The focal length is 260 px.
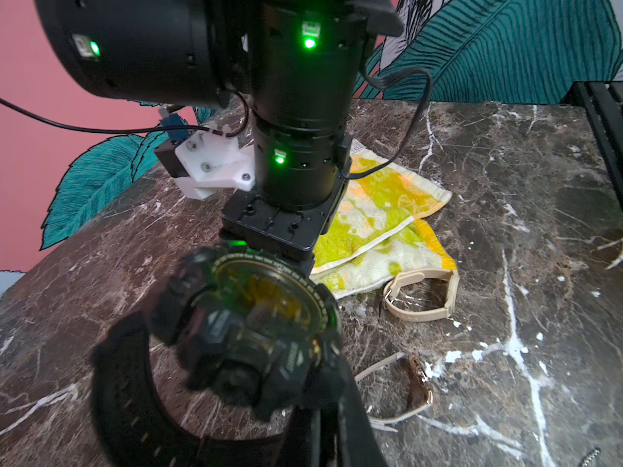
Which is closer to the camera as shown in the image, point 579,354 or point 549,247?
point 579,354

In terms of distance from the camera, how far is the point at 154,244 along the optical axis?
0.39 meters

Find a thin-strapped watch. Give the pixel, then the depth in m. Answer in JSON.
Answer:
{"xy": [418, 376], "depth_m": 0.209}

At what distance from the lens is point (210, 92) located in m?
0.11

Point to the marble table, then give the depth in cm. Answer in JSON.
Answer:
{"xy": [528, 202], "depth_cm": 30.2}

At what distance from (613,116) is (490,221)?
298 mm

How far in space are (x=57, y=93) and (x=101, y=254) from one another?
24.8 centimetres

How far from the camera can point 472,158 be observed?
36.9 centimetres

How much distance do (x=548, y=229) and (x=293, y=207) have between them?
0.30m

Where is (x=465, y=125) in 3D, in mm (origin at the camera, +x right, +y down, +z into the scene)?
(261, -171, 421)

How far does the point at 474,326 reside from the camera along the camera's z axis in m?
0.23

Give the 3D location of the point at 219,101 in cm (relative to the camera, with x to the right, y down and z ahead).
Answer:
(-4.1, -5.6, 12.0)

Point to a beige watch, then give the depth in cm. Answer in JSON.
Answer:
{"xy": [418, 295], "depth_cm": 26.3}

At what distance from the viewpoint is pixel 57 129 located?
437 mm

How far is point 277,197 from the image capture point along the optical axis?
0.511 feet

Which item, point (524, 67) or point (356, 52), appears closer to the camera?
point (356, 52)

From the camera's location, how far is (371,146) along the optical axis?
43.6 cm

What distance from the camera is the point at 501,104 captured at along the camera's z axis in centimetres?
43.9

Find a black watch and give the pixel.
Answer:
[265, 307]

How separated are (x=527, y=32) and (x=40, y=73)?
0.78 meters

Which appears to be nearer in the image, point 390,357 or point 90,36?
point 90,36
